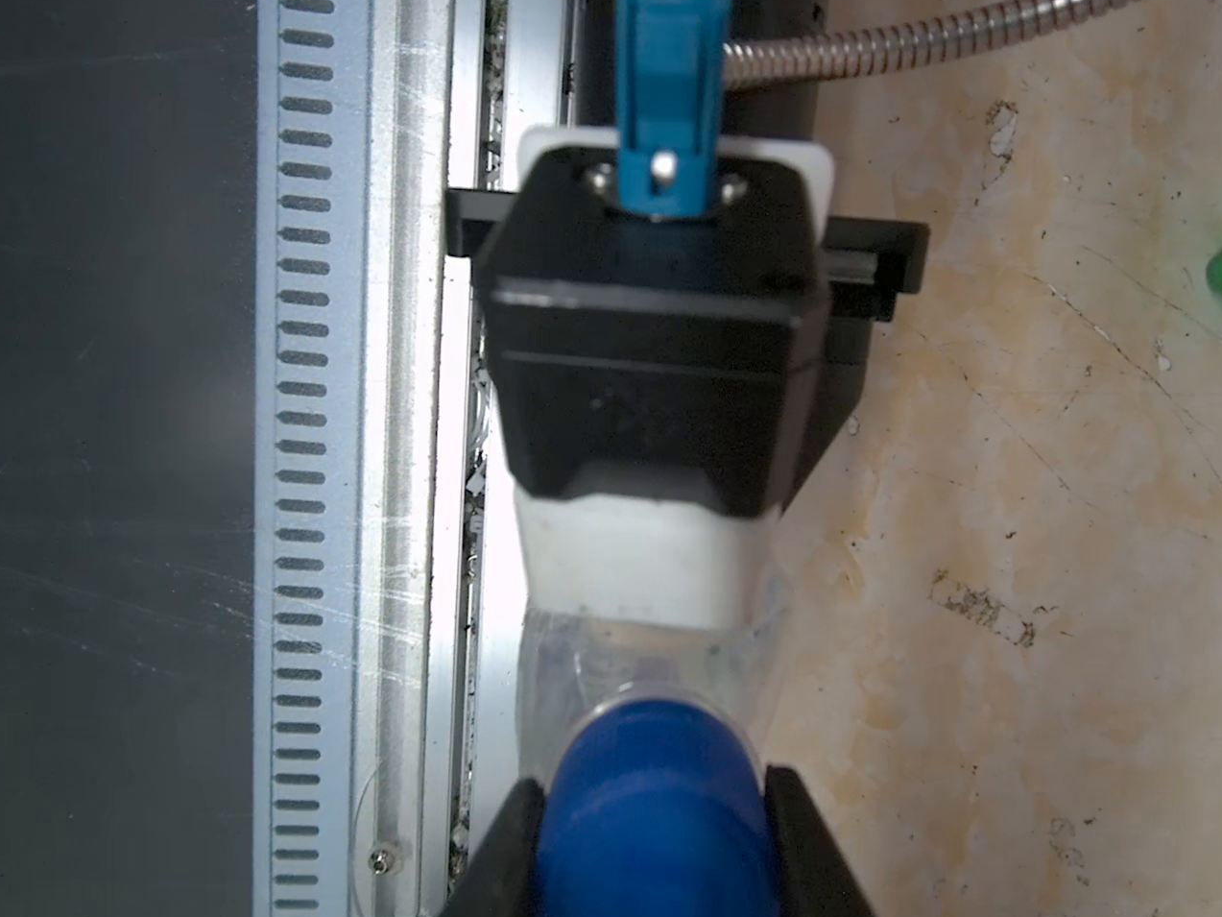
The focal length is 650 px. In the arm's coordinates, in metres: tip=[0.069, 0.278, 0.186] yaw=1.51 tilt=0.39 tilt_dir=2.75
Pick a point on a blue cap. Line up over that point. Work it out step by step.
Blue cap: at (656, 873)
Where the gripper would land: (660, 820)
Error right in the image: about -0.002 m
Error up in the image: about 0.007 m, after correcting for the viewing angle (in raw pixels, the point is below the landing spot)
Image right, in the arm's axes = (cos(yaw), sin(yaw)) = (cos(1.51), sin(1.51)) = (0.061, 0.998)
Image up, in the arm's axes = (-sin(yaw), cos(yaw)) = (-0.998, 0.061)
Move = error right * image right + error up * image up = -0.002 * (0.061, 0.998) + 0.007 * (-0.998, 0.061) = (-0.007, -0.002) m
Target = tip + move = (0.069, 0.278) + (-0.007, -0.002) = (0.062, 0.276) m
Length of the move = sqrt((-0.007)^2 + (-0.002)^2) = 0.007 m
Lined up before the move (within 0.02 m)? 0.007 < 0.02, so yes
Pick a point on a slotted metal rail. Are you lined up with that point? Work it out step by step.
Slotted metal rail: at (307, 484)
Where the gripper would land: (660, 820)
Error right in the image: about -0.119 m
Error up in the image: about 0.022 m
Image right, in the arm's axes = (cos(yaw), sin(yaw)) = (cos(1.51), sin(1.51)) = (0.061, 0.998)
Image up, in the arm's axes = (-sin(yaw), cos(yaw)) = (-0.998, 0.061)
Move = error right * image right + error up * image up = -0.119 * (0.061, 0.998) + 0.022 * (-0.998, 0.061) = (-0.029, -0.117) m
Target = tip + move = (0.069, 0.278) + (-0.029, -0.117) = (0.040, 0.161) m
Length of the move = sqrt((-0.029)^2 + (-0.117)^2) = 0.121 m
Lined up (within 0.02 m)? 0.121 >= 0.02, so no
